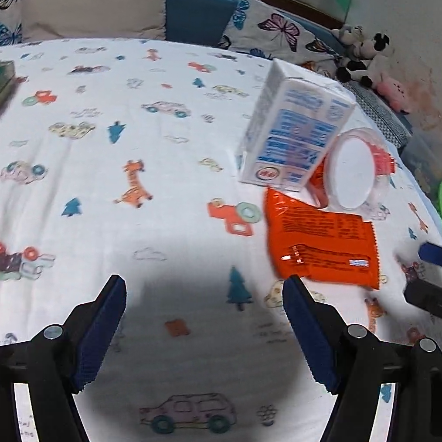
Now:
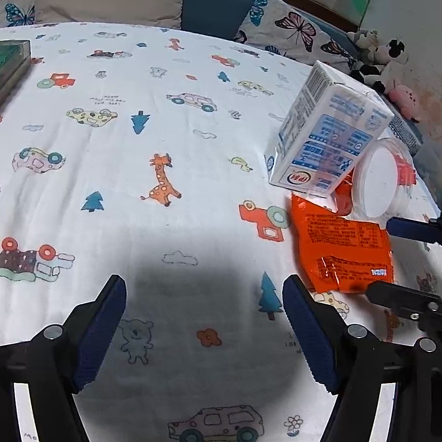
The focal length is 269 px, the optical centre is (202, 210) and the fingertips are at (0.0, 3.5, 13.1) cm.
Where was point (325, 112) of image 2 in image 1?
[283, 107]
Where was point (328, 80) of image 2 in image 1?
[282, 76]
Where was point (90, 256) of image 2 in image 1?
[68, 256]
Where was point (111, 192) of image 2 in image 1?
[88, 198]
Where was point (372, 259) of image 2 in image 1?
[351, 249]
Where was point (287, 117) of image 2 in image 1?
[253, 116]
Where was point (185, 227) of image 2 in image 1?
[155, 226]
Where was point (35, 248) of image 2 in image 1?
[21, 251]
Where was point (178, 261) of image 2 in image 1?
[148, 257]
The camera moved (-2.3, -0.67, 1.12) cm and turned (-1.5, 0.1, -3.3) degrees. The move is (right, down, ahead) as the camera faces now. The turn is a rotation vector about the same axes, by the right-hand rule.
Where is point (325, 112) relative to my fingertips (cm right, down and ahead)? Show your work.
In image 1: (283, 107)
Lens distortion: too large to triangulate
Estimated depth ≈ 16.2 cm
Right of the camera ≈ 8.4 cm
Down from the camera ≈ -6.7 cm
Offset = (right, down, depth) - fingertips = (8.4, -6.7, 16.2) - (0.0, 3.5, 13.1) = (8.4, -10.2, 3.1) cm
Would closing now pinch that exact spot? no
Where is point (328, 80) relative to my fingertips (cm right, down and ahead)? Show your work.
In image 1: (282, 76)
Lens distortion: too large to triangulate
Estimated depth ≈ 14.8 cm
Right of the camera ≈ 8.3 cm
Down from the camera ≈ -8.5 cm
Offset = (right, down, depth) - fingertips = (8.3, -8.5, 14.8) - (0.0, 3.5, 13.1) = (8.3, -12.0, 1.7) cm
Would closing now pinch that exact spot? no
